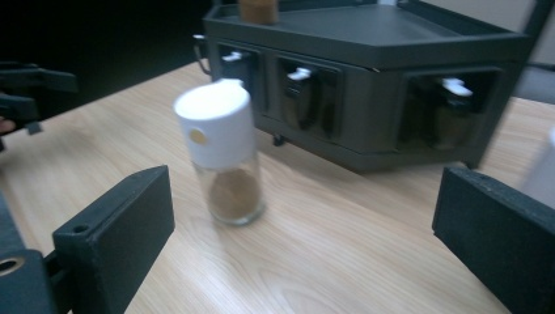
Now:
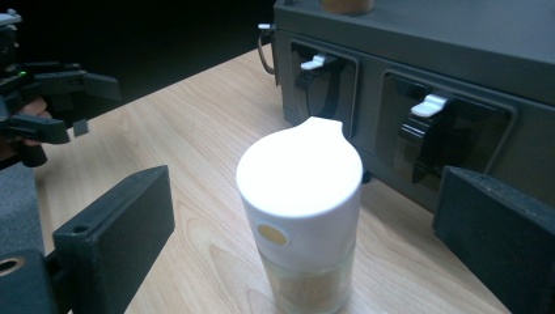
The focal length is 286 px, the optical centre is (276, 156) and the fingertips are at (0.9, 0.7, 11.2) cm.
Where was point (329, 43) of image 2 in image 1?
[242, 42]
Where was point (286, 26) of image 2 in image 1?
[214, 33]
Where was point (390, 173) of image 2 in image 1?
[290, 130]
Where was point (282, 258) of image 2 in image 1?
[205, 158]
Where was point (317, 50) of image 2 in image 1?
[235, 48]
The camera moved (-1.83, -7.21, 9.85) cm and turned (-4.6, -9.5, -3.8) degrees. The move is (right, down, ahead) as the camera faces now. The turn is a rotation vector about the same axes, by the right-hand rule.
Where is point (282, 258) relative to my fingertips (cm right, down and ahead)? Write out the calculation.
In image 1: (205, 158)
Lens distortion: small
Corrected for the turn = (205, 158) rotated by (4.6, 9.5, 3.8) degrees = (254, 132)
Shift in y = 132 − 258 = -126 px
Pixels from centre = 132 − 156 = -24 px
Depth = (focal length × move down − pixels from centre × move ahead) / shift = (286 × (-7.21) − (-24) × 9.85) / (-126) = (-2062.06 − (-236.4)) / (-126) = -1825.66 / (-126) = 14.5 cm
Right of the camera = (x − centre x) × depth / focal length = (282 − 276) × 14.5 / 286 = 0.3 cm
Down from the camera = (y − centre y) × depth / focal length = (258 − 156) × 14.5 / 286 = 5.2 cm
Offset = (right, down, depth) − fingertips = (0.3, 5.2, 14.5) − (0.9, 0.7, 11.2) = (-0.6, 4.5, 3.3) cm
Between the fingers? no
